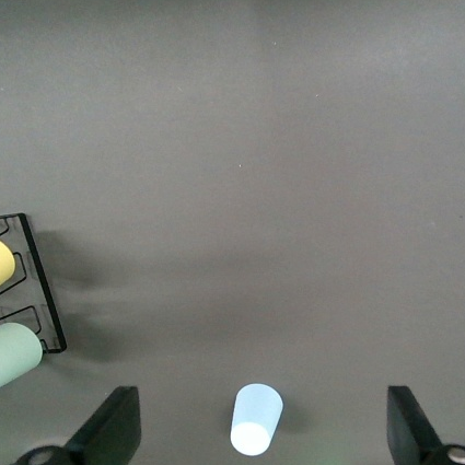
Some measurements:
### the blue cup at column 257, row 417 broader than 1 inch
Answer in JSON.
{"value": true}

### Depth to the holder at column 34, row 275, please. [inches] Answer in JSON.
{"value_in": 25.5}

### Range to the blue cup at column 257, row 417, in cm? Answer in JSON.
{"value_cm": 60.3}

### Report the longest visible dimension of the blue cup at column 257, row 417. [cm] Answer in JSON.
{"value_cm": 10.7}

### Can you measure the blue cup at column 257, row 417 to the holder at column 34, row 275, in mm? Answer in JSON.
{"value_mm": 402}

